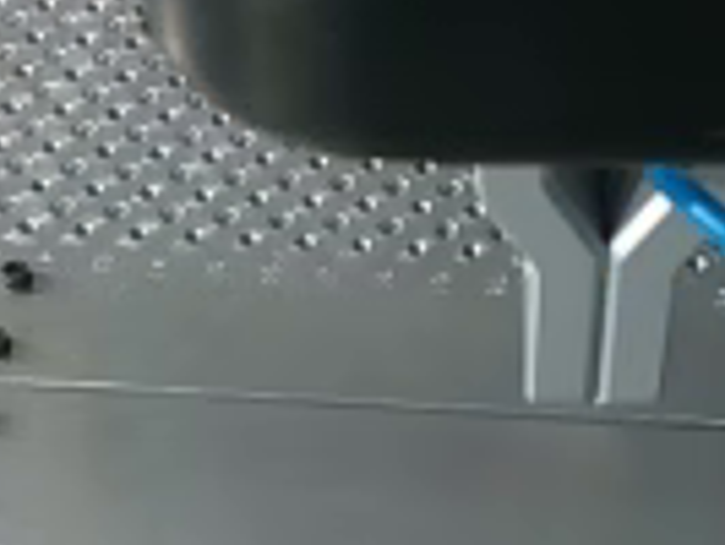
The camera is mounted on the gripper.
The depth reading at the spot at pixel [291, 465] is 21 inches.
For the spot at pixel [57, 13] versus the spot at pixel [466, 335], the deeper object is the spot at pixel [57, 13].
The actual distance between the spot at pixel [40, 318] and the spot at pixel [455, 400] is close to 6 inches.
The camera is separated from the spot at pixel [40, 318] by 23 inches.
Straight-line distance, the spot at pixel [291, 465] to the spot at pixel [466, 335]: 3 inches.
